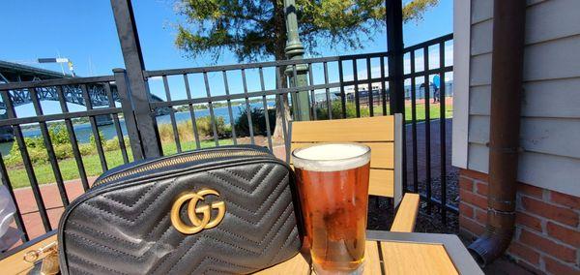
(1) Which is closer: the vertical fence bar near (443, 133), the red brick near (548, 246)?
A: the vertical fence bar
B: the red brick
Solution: B
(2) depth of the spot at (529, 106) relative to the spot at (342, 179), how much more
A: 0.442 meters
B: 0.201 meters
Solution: A
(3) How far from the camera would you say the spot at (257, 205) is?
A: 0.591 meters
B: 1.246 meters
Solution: A
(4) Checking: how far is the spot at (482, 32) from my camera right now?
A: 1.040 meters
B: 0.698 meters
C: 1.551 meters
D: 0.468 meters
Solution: A
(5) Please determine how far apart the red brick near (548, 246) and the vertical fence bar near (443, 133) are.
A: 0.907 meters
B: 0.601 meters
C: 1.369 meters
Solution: B
